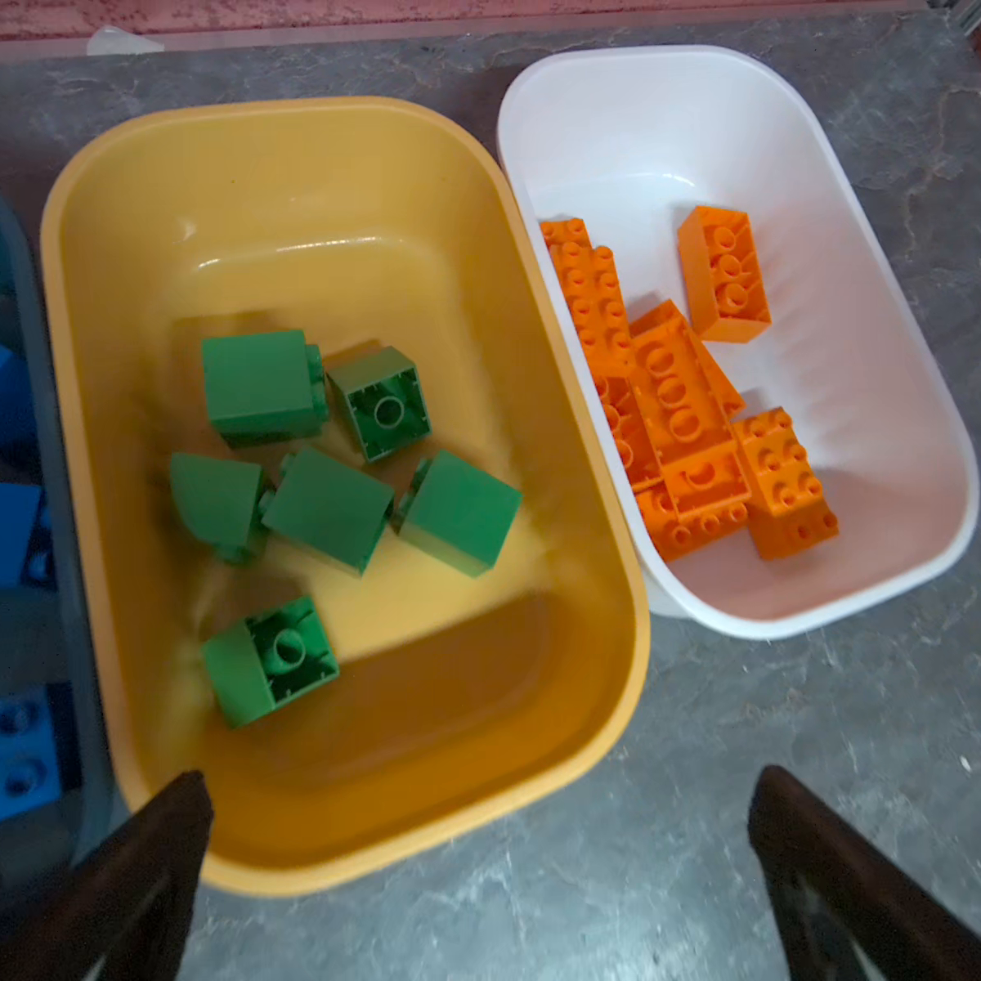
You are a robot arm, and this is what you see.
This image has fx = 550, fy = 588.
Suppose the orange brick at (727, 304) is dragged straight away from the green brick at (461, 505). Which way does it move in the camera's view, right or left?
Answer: Right
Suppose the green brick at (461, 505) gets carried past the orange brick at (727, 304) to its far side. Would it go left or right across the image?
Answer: Right
